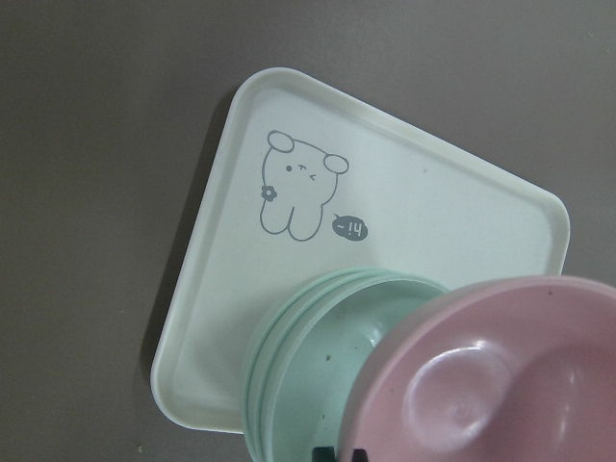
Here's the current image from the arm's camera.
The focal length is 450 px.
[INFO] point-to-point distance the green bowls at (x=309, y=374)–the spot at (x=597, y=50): 38.5 centimetres
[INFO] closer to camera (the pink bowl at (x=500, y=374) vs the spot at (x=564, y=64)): The pink bowl at (x=500, y=374)
